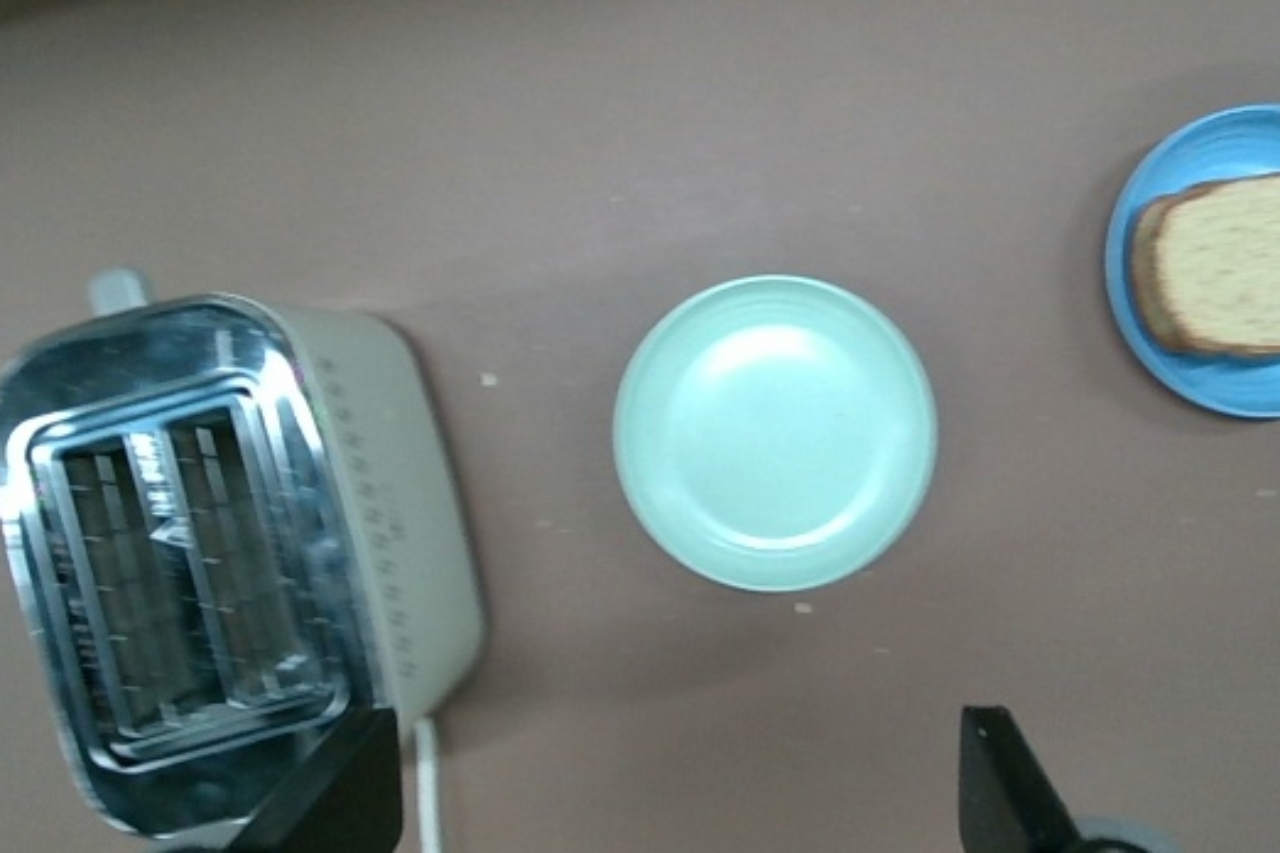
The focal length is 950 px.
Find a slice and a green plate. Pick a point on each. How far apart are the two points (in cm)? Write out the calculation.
Slice: at (1271, 261), depth ≈ 56.8 cm
Green plate: at (776, 413), depth ≈ 61.1 cm
Gap in the image plane ≈ 31.1 cm
Depth gap = 61.1 - 56.8 = 4.3 cm
Distance = sqrt(gap in the image plane^2 + depth gap^2) = sqrt(31.1^2 + 4.3^2) = 31.4 cm
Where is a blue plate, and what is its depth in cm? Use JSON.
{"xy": [1256, 138], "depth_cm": 61.1}
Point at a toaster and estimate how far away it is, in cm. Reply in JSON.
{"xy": [231, 523], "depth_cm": 46.8}
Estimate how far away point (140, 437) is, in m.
0.435
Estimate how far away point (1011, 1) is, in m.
0.620
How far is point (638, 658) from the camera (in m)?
0.619
